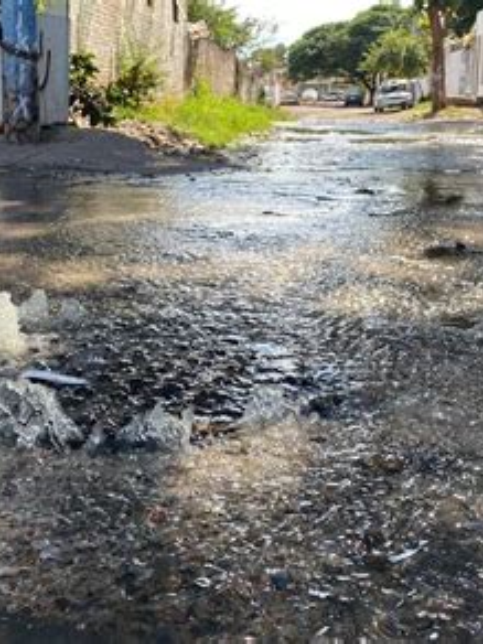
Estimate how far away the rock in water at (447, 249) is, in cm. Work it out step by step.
Endpoints: (421, 253), (472, 249)
Physical size ≈ 23.5 cm
Size in the image = √((472 − 421)² + (253 − 249)²) = 51 px
Focal length ≈ 920 px
Depth = focal length × physical size / size in the image = 920 × 23.5 / 51 = 423.9 cm
